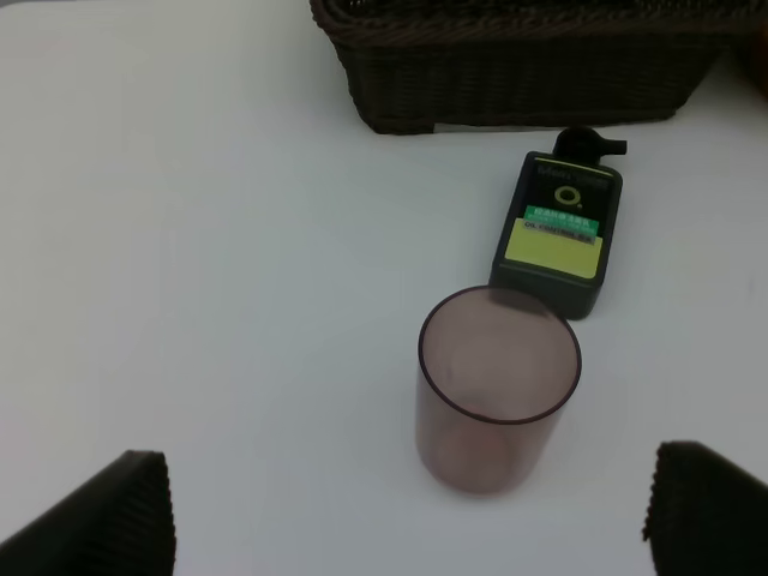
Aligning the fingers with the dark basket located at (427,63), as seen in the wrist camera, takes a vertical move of 2.7 cm up.
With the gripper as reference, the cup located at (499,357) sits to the right.
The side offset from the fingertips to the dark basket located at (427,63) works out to 2.3 cm right.
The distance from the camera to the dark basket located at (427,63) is 47.4 cm.
